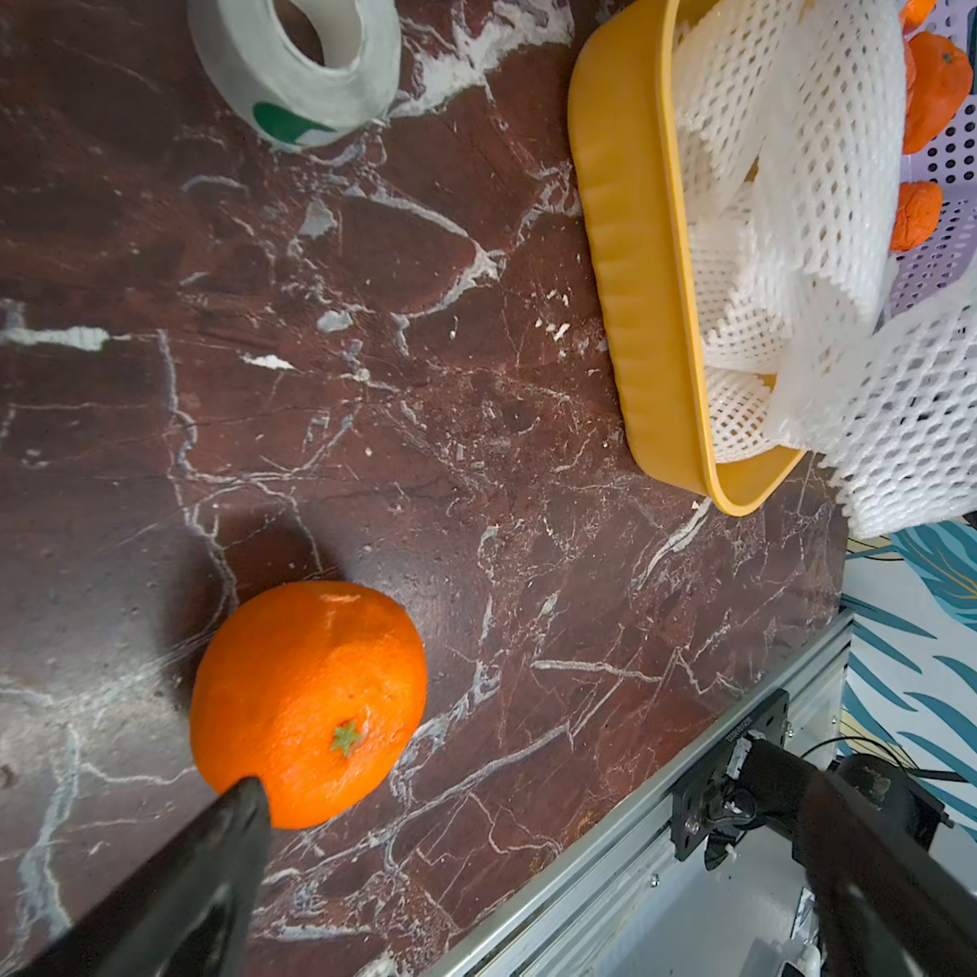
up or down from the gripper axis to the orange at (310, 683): down
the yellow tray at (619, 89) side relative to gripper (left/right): right
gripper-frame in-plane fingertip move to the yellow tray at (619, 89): right by 1.4 inches and up by 4.8 inches
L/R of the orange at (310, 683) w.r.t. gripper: left
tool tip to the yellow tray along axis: 8.0 inches
